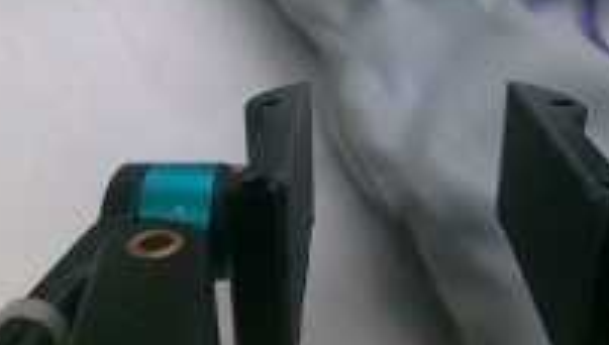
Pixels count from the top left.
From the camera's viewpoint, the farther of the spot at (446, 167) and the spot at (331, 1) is the spot at (331, 1).
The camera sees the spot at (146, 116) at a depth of 16 cm.
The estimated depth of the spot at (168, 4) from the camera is 18 cm.
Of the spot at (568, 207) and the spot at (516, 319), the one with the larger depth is the spot at (516, 319).
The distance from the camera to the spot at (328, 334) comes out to 13 cm.
